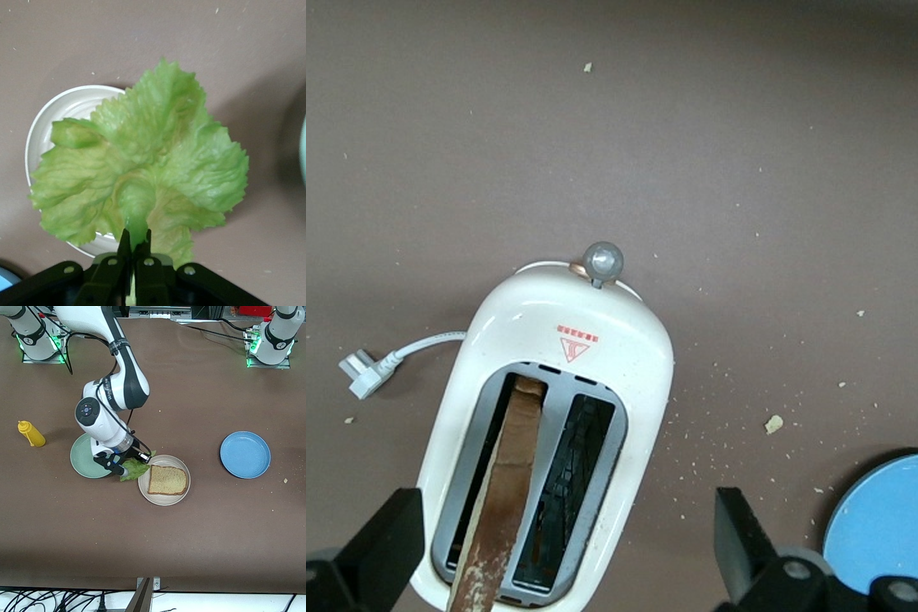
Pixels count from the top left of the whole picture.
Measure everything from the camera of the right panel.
- Report the point-to-point distance between the spot at pixel [569, 235] and the white toaster at [573, 370].
- Measured in 3D, the distance from the spot at pixel [569, 235] to the white toaster at [573, 370] is 18.0cm.
- What depth would a depth sensor at the camera report for the white toaster at [573, 370]?
- The estimated depth of the white toaster at [573, 370] from the camera is 28.0cm.
- The spot at pixel [911, 137] is how far from the spot at pixel [423, 75]?
- Going straight from the spot at pixel [423, 75] to the spot at pixel [911, 137] covers 42.7cm.
